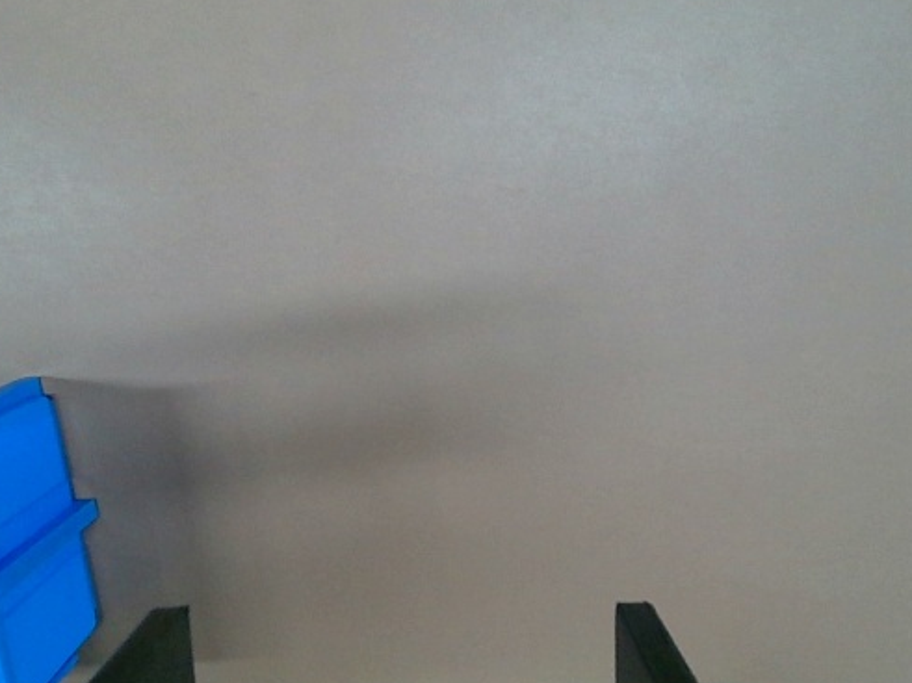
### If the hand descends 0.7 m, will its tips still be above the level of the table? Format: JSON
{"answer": false}

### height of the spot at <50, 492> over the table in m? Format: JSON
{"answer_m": 0.036}

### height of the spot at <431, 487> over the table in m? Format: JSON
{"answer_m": 0.000}

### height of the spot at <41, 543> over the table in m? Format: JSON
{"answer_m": 0.074}

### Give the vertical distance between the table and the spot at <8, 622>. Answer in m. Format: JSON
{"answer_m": 0.127}

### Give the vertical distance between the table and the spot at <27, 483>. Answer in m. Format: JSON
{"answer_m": 0.063}

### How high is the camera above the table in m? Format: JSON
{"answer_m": 0.577}

